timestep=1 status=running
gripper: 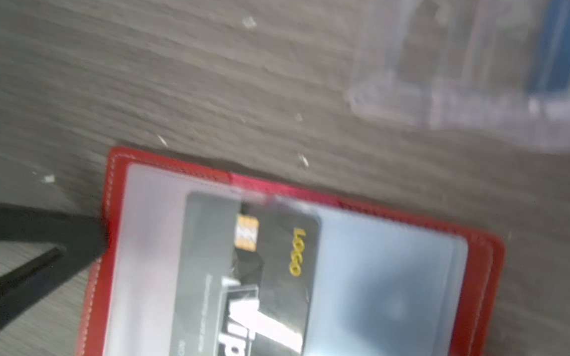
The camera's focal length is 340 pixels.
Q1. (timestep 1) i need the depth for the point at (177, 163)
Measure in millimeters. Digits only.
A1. 144

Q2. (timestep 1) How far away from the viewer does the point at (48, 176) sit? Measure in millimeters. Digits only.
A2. 167

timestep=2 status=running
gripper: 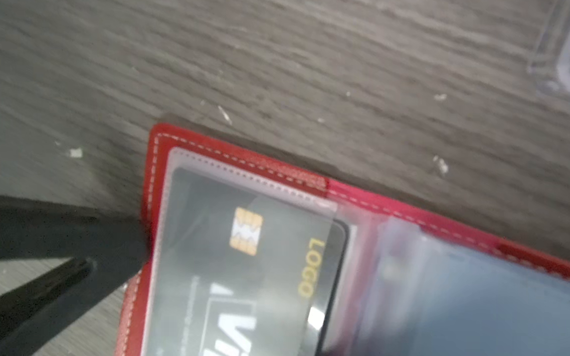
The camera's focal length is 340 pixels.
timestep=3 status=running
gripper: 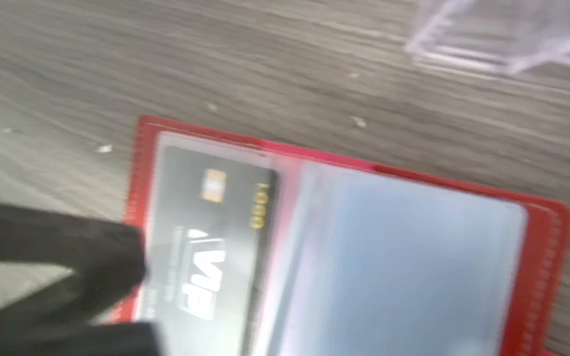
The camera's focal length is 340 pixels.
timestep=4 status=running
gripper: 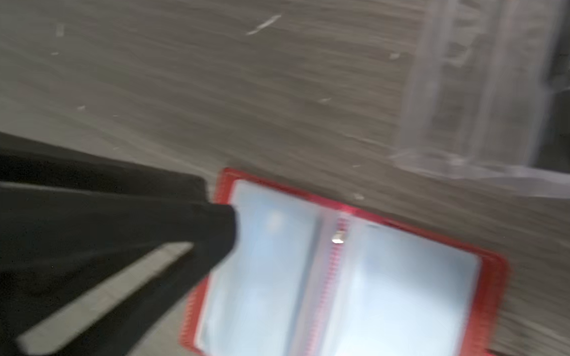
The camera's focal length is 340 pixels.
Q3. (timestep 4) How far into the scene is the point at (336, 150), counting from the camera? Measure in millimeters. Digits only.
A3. 177

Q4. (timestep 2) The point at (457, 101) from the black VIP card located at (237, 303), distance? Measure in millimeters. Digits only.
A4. 79

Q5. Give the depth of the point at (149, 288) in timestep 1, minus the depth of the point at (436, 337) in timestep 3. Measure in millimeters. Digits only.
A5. 54

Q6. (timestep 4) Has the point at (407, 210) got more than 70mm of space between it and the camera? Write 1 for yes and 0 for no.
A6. 1

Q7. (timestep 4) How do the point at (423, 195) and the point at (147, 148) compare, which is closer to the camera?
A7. point at (423, 195)

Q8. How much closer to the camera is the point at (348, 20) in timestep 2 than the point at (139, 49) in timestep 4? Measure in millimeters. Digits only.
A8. 171

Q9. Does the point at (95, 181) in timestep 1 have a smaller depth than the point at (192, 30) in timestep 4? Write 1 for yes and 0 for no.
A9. 1

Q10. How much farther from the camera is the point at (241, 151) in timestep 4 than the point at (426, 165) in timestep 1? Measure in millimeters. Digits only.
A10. 94

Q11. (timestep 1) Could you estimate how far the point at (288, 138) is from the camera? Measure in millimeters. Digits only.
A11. 128

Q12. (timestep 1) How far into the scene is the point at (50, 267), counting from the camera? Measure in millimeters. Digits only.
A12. 135

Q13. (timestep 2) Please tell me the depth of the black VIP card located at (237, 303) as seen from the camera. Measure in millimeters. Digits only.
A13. 101

